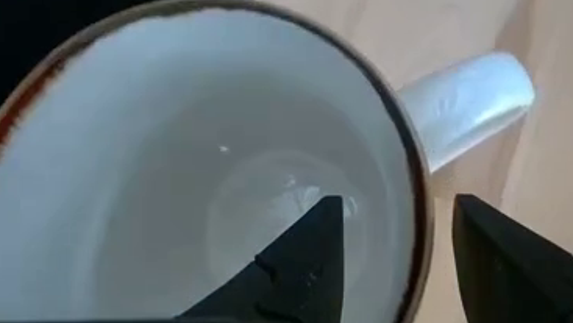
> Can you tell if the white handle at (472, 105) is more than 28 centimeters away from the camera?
no
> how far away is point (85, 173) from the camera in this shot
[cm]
roughly 11.9 centimeters
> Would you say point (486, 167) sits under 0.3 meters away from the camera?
yes
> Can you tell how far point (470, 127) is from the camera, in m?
roughly 0.118 meters
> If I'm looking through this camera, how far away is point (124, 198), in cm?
roughly 12.6 centimeters
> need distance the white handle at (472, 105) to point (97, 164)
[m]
roughly 0.088 meters
